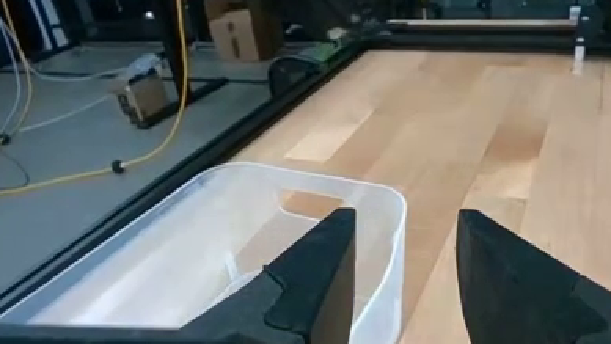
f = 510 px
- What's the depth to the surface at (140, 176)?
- About 254 cm
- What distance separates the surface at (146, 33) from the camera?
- About 428 cm
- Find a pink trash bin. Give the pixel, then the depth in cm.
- Not in this picture
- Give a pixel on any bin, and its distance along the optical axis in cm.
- (245, 226), 39 cm
